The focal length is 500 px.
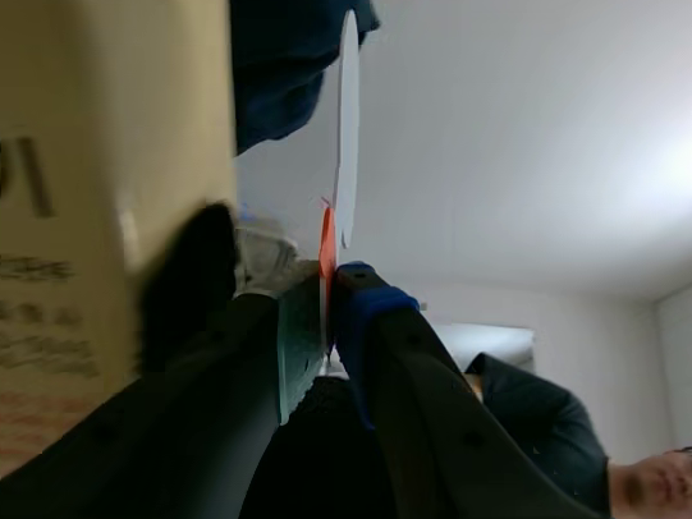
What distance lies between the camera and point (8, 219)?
12.8 cm

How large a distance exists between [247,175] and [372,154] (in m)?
0.500

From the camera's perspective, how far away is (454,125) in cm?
144.9

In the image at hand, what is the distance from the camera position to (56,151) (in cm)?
11.7

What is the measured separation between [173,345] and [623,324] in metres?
2.615

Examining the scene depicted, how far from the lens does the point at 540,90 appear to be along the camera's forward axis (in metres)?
1.274

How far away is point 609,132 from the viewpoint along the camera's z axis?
1372mm

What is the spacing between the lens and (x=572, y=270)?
2.169 meters

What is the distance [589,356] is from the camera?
2.311 m

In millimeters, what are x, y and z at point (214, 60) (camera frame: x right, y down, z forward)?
(-47, -71, 181)

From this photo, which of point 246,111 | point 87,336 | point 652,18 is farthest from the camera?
point 652,18

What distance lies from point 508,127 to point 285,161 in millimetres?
748

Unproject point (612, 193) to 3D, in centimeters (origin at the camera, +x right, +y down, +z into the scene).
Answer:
(89.7, -22.2, 162.7)

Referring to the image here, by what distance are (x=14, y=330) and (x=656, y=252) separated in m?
2.233

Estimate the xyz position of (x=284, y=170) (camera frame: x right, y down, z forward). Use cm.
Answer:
(-21.4, -31.4, 179.3)

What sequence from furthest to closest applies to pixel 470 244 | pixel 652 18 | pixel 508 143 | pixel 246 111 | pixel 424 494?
1. pixel 470 244
2. pixel 508 143
3. pixel 652 18
4. pixel 246 111
5. pixel 424 494

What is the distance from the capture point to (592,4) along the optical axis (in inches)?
40.80

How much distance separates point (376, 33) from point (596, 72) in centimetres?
54.8

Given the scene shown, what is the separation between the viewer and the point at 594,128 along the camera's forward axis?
136.6 centimetres

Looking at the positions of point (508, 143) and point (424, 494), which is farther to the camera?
point (508, 143)

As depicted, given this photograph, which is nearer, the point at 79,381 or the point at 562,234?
the point at 79,381

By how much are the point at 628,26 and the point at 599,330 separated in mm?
1656

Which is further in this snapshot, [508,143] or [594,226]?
[594,226]
